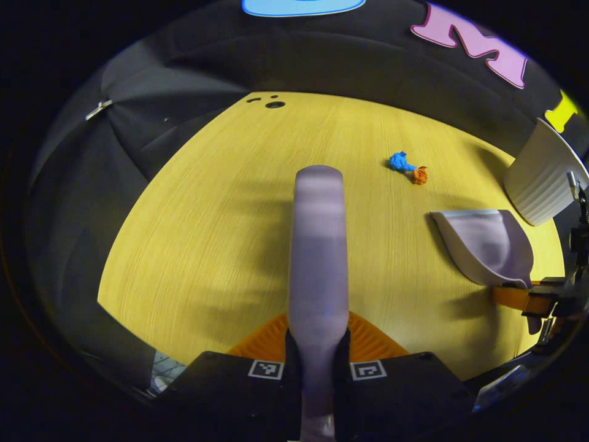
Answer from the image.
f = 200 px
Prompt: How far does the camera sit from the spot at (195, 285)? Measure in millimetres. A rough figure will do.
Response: roughly 204 millimeters

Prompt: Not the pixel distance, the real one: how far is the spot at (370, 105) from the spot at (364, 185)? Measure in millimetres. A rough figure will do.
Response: roughly 384 millimeters

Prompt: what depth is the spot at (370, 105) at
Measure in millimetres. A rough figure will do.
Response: roughly 452 millimeters

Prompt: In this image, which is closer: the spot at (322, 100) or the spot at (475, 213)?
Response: the spot at (475, 213)

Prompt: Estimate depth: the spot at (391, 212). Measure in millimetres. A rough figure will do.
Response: roughly 250 millimeters

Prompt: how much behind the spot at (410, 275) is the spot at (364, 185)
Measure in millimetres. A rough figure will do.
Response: roughly 80 millimeters

